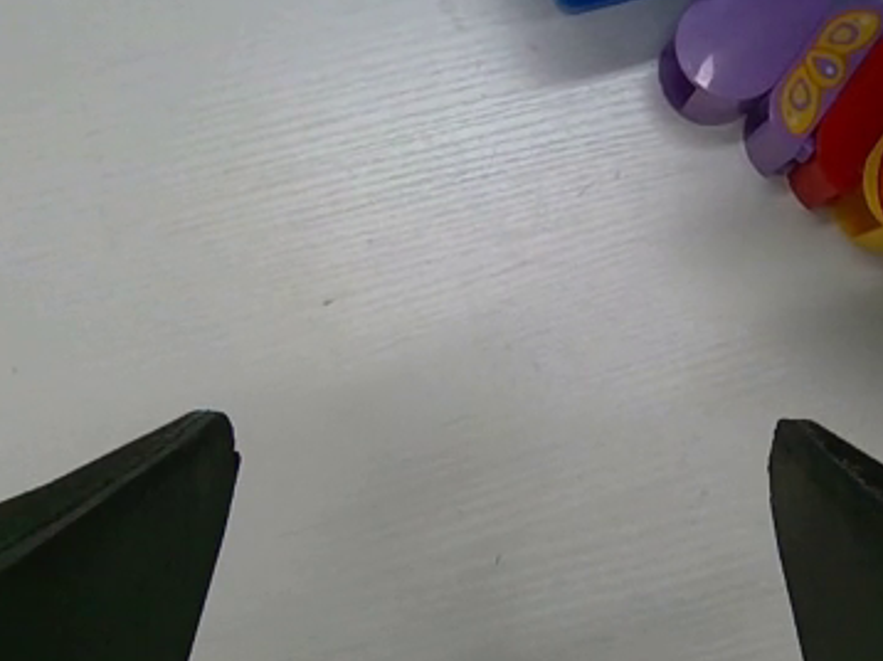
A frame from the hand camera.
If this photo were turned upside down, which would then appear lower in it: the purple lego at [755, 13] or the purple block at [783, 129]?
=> The purple lego.
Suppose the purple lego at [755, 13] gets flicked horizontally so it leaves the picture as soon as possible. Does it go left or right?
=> Right.
